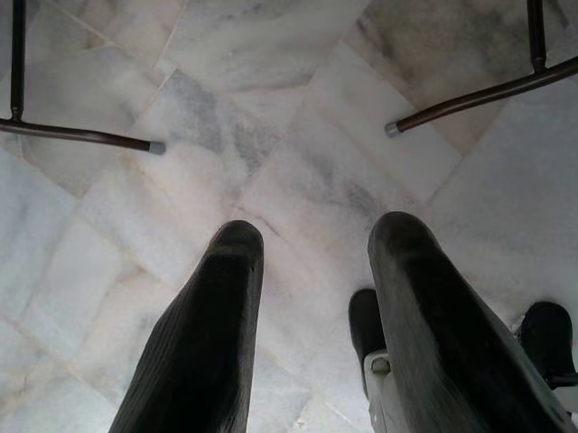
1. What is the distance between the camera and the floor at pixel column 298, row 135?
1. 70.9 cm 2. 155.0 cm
1
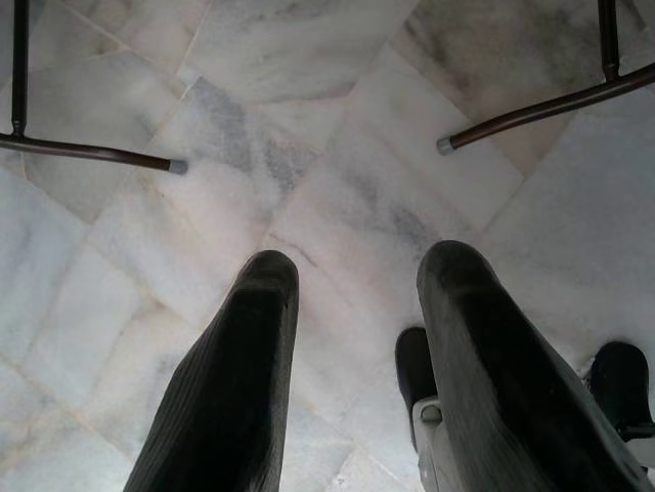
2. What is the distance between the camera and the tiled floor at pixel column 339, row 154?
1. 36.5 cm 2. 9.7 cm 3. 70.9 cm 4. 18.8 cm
3
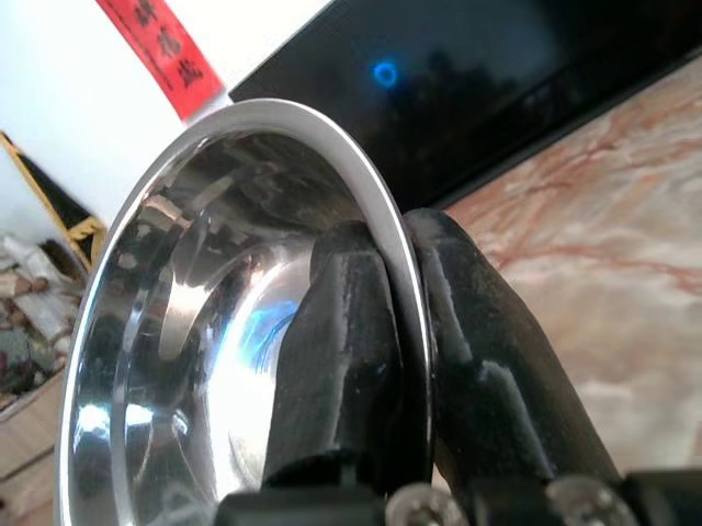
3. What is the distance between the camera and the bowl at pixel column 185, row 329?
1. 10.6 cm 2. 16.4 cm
2
